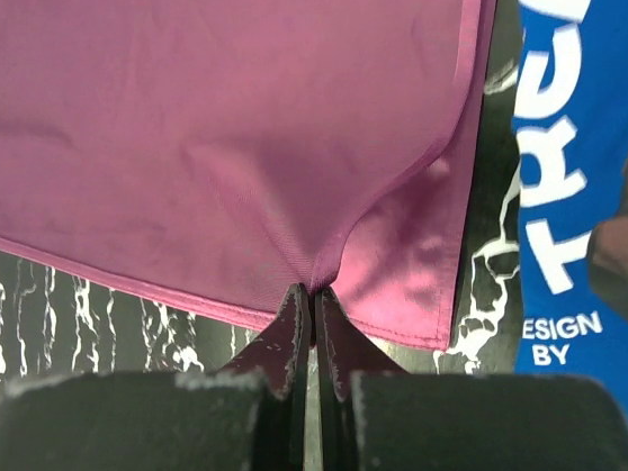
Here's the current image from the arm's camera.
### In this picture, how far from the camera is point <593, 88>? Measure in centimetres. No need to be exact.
Estimated at 14 centimetres.

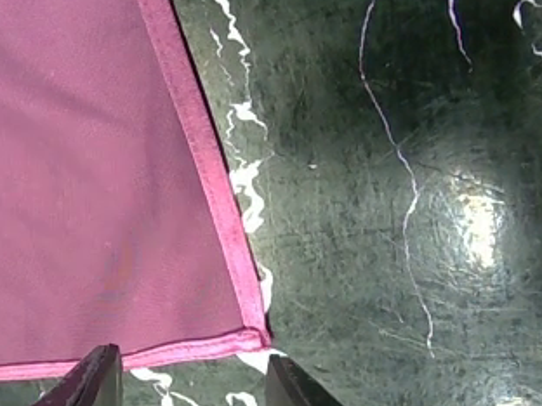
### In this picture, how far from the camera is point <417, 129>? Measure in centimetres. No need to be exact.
Estimated at 18 centimetres.

